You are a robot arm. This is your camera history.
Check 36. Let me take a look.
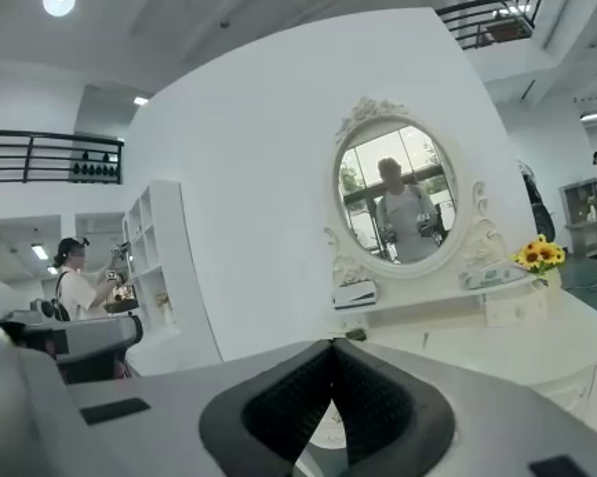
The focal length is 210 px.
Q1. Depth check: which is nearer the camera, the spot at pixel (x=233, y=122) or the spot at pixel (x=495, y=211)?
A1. the spot at pixel (x=495, y=211)

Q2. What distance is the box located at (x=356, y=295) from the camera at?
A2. 70.6 cm

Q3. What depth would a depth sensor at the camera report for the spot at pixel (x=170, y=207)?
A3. 151.3 cm

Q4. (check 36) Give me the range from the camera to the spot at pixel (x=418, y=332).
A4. 54.0 cm

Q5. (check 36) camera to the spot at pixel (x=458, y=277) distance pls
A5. 58.5 cm

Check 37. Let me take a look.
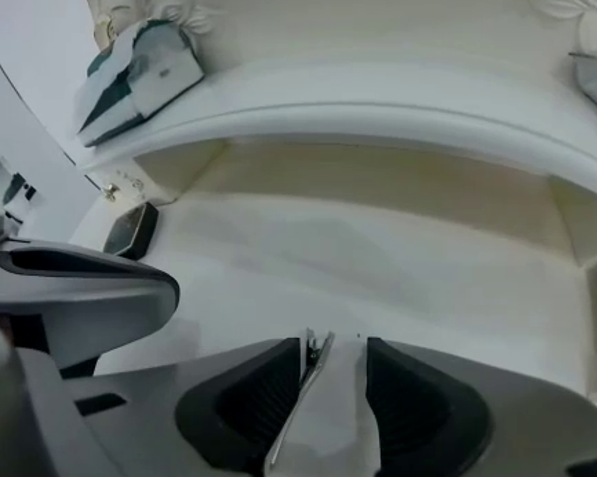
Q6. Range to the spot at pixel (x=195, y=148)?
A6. 22.7 cm

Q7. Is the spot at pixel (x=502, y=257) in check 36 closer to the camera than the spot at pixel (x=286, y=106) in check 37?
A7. nope

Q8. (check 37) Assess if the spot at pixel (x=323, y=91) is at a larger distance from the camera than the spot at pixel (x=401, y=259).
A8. nope

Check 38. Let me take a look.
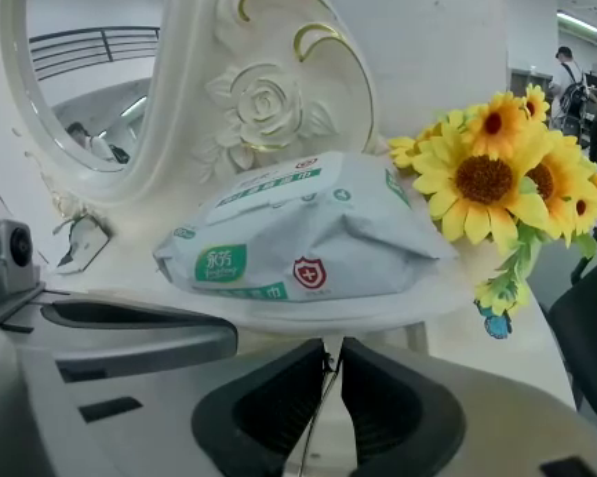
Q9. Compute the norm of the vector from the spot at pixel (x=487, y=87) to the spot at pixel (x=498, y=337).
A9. 22.6 cm

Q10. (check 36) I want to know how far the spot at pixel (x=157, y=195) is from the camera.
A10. 145.2 cm

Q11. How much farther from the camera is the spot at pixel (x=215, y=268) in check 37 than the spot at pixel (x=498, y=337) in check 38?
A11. 7.8 cm

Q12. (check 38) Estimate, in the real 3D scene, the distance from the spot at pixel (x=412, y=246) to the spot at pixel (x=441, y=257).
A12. 1.6 cm

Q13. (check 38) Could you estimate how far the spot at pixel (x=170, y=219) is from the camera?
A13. 28.6 cm

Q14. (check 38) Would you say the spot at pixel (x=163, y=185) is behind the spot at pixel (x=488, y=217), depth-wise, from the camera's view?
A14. yep

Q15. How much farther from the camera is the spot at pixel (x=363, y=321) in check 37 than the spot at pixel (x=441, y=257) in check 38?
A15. 2.7 cm

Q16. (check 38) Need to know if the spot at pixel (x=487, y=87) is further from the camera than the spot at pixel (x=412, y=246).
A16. yep

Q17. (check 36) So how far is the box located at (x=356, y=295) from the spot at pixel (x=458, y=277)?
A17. 37.0 cm

